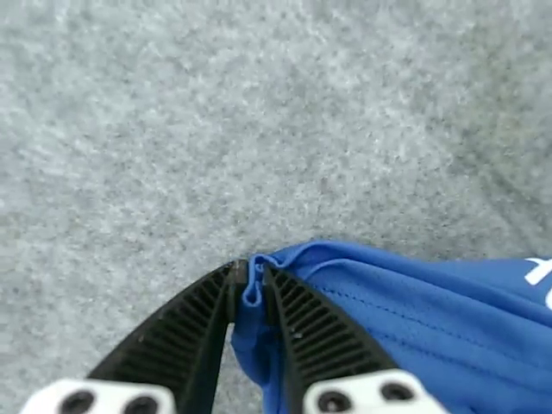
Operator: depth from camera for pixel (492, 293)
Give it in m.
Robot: 0.114 m
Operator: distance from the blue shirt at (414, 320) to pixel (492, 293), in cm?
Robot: 2.3 cm
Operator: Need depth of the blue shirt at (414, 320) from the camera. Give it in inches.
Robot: 4.6 in
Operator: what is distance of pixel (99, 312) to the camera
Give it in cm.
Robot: 13.0 cm
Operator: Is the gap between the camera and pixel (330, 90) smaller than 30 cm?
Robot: yes
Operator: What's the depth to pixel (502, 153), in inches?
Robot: 4.6 in
